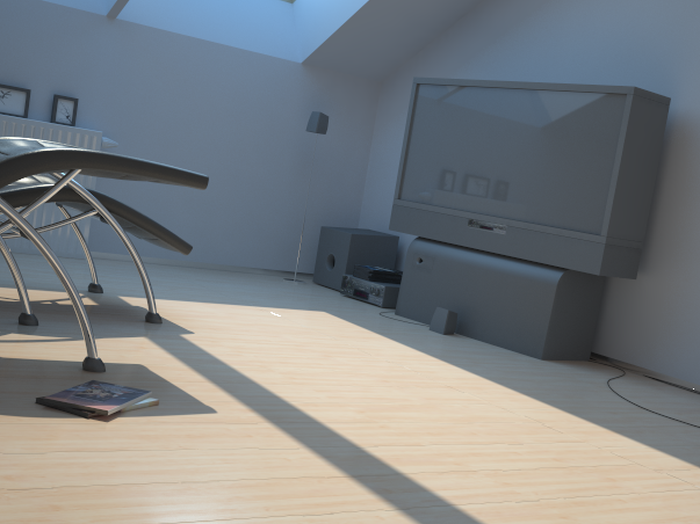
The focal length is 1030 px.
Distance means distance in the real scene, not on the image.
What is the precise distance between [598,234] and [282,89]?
2895mm

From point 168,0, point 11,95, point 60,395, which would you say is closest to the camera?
point 60,395

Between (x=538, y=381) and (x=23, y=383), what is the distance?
7.70 ft

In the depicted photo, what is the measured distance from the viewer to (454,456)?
3.04 meters

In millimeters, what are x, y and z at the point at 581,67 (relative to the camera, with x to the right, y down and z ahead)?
(1338, -1125, 5939)

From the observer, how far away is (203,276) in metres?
6.66

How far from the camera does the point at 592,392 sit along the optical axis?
455cm

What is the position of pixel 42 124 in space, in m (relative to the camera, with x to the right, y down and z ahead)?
(-1.82, -0.81, 6.29)

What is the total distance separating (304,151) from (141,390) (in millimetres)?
4416

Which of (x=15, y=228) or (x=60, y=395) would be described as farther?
(x=15, y=228)

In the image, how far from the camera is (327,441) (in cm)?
299

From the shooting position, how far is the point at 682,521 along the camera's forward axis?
8.87ft

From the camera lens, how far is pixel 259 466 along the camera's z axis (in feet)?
8.63

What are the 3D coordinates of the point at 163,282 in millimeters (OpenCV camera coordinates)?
(-1077, 120, 6045)

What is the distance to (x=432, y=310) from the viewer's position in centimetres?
600

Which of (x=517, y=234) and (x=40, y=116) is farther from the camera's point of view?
(x=40, y=116)

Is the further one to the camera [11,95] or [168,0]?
[168,0]

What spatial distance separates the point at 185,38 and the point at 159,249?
54.4 inches

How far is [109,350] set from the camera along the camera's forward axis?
382 cm

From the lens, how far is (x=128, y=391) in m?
3.12

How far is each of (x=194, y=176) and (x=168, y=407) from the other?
89 cm

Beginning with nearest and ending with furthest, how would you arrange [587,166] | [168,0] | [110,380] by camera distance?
1. [110,380]
2. [587,166]
3. [168,0]

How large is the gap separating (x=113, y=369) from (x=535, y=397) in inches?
68.0
